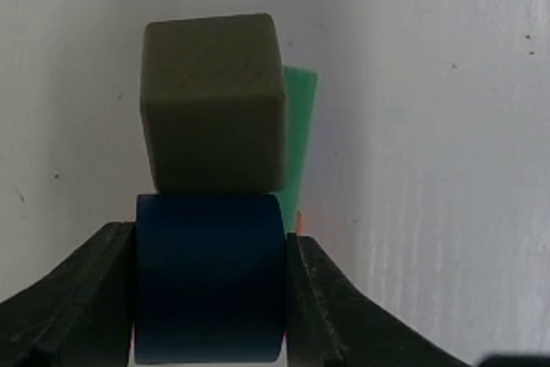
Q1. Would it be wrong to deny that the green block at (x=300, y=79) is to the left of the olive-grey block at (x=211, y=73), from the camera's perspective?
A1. No

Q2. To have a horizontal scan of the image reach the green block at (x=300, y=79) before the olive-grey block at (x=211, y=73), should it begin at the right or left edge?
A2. Right

